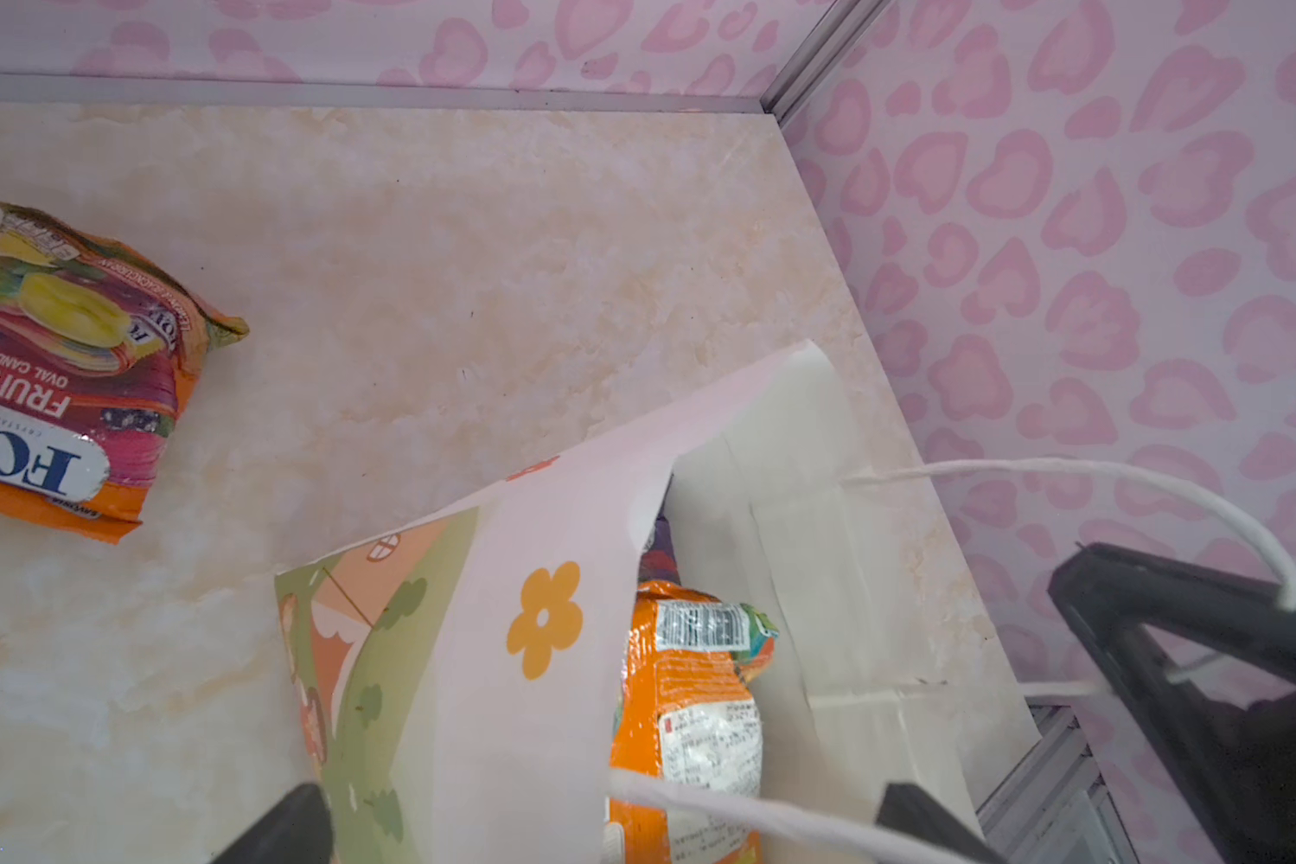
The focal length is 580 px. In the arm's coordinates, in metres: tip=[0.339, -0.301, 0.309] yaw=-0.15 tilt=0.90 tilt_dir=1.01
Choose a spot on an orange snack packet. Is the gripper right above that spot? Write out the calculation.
Orange snack packet: at (26, 408)
Going straight down, the gripper lands at: (384, 729)
Error right in the image ≈ -0.179 m
Error up in the image ≈ 0.137 m
Image right, in the arm's axes = (cos(yaw), sin(yaw)) = (cos(-0.15), sin(-0.15)) = (0.989, -0.149)
Image up, in the arm's axes = (-sin(yaw), cos(yaw)) = (0.149, 0.989)
Move = error right · image right + error up · image up = -0.179 · (0.989, -0.149) + 0.137 · (0.149, 0.989) = (-0.157, 0.162) m
Target = tip + move = (0.339, -0.301) + (-0.157, 0.162) = (0.182, -0.139) m
Length of the move = √((-0.157)² + 0.162²) = 0.226 m
Lined up (within 0.02 m)? 0.226 ≥ 0.02, so no
